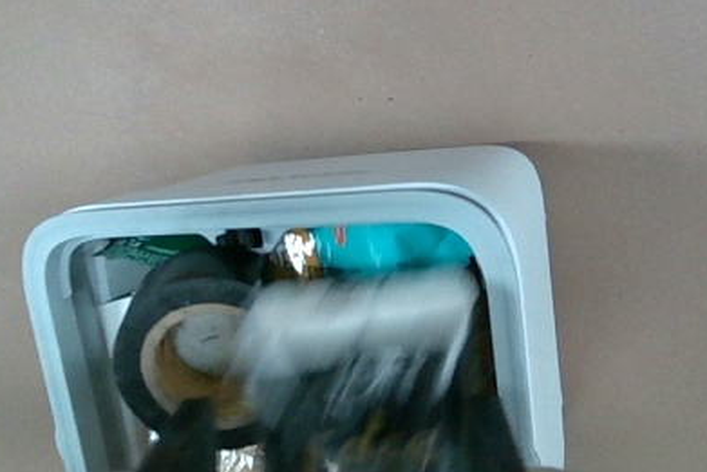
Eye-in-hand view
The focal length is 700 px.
How far sideways must you move the gripper to be aligned with the black tape roll? Use centimeters. Count left as positive. 4.0
how far ahead along the gripper direction is the black tape roll
Use centimeters. 2.5
